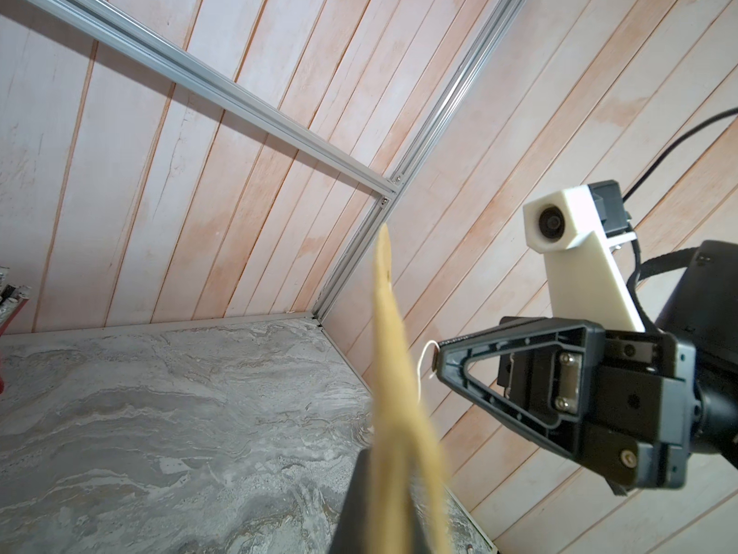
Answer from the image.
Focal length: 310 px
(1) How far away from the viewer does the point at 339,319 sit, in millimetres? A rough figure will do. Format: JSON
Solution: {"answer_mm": 861}
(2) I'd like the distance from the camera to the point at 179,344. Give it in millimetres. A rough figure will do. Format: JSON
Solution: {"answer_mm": 528}
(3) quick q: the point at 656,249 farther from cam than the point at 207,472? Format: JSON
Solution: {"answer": true}
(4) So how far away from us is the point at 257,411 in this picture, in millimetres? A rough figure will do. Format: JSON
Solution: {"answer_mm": 514}
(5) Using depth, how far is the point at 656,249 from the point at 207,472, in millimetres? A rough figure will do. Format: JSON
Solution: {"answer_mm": 774}
